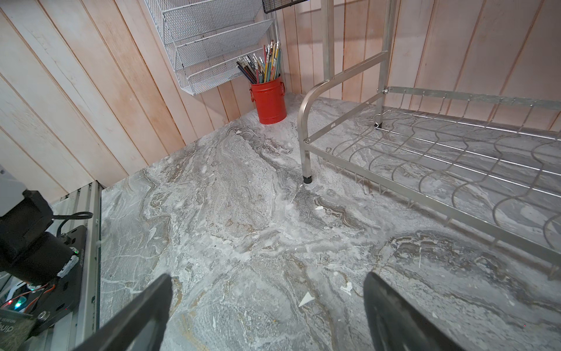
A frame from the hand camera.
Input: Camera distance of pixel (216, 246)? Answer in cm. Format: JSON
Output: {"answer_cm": 31.1}
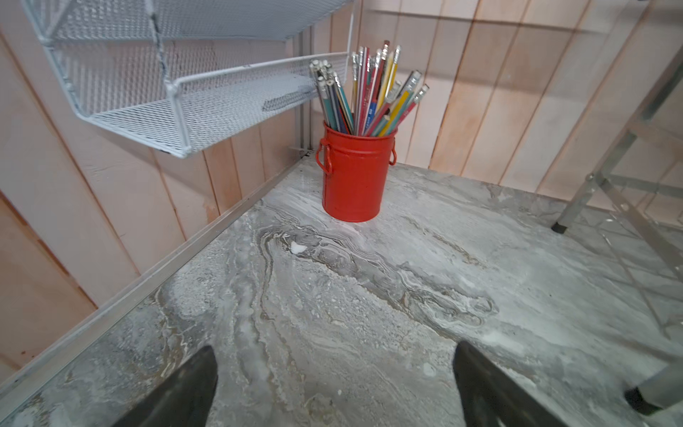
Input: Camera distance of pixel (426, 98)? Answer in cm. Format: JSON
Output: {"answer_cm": 45.9}
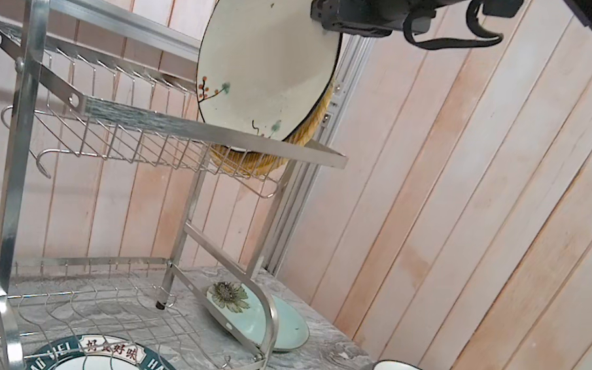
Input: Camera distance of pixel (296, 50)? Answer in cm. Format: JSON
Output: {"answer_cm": 50.6}
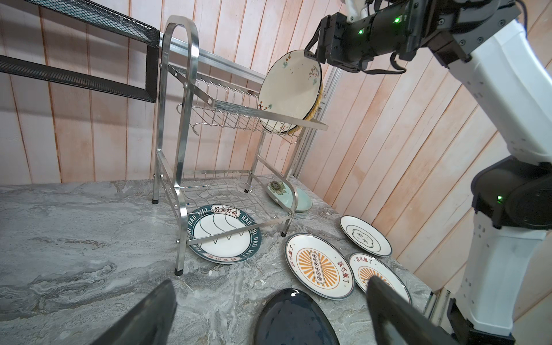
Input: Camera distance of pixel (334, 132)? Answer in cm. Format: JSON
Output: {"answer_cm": 94.3}
